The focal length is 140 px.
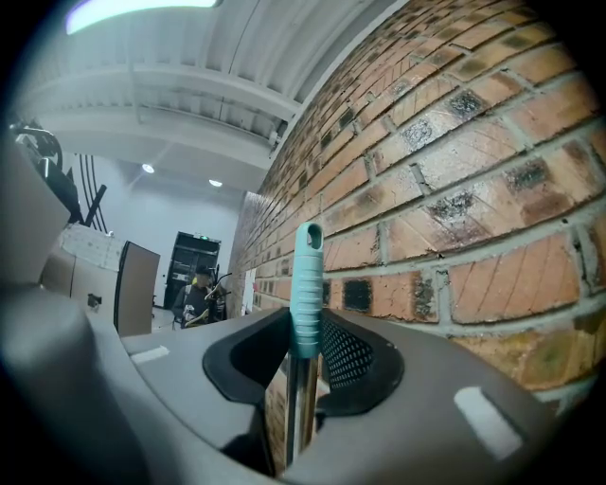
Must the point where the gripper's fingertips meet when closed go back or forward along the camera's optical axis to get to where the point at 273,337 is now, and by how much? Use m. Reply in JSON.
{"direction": "back", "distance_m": 0.026}

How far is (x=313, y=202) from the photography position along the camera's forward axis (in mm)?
316

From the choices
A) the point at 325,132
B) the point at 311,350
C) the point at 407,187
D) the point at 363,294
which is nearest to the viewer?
the point at 311,350

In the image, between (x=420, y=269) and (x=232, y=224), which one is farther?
(x=232, y=224)

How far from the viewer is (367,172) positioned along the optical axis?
0.192m

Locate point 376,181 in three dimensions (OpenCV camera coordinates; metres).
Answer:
(0.098, -0.077, 0.176)

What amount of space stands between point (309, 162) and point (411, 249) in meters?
0.370

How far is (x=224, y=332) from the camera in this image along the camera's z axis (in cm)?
6.1

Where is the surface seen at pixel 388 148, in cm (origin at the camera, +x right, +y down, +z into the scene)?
(11.7, -12.5, 16.4)

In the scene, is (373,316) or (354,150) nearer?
(373,316)

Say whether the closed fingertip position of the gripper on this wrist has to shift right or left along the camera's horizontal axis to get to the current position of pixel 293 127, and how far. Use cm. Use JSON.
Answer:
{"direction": "left", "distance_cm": 6.5}

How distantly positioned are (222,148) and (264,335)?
1325 mm

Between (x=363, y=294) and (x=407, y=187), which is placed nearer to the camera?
(x=407, y=187)

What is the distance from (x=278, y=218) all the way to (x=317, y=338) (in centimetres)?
46.4

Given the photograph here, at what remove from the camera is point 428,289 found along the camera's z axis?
10.0cm

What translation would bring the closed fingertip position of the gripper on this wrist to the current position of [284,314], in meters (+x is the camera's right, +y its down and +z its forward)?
(-0.008, 0.004, -0.009)

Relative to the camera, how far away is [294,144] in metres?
0.598

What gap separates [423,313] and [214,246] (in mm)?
6368

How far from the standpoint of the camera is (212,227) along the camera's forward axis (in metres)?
5.261

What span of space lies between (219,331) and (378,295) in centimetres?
15.1

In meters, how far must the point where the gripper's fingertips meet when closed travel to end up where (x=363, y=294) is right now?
0.096

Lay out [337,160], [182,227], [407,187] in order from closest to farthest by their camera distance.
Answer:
[407,187], [337,160], [182,227]

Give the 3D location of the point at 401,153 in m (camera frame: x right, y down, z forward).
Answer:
(0.122, -0.106, 0.145)

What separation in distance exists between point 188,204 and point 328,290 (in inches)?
267.86

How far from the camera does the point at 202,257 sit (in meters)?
4.908

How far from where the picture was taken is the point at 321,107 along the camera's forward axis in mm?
419

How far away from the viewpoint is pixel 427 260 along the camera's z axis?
10.7cm
